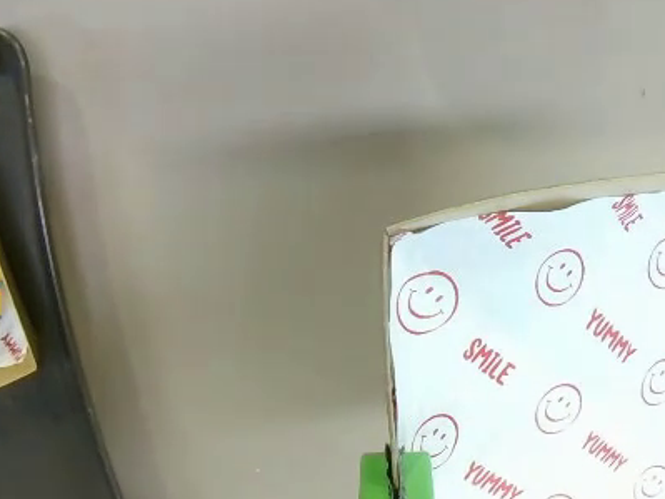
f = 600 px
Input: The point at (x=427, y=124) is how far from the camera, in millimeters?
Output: 308
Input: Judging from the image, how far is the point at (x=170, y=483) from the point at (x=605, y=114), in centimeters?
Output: 33
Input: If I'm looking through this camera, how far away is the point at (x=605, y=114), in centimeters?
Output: 31
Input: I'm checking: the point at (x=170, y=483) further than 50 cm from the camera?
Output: no
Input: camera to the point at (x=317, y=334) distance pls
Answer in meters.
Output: 0.33
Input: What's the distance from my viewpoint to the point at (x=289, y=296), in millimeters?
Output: 320
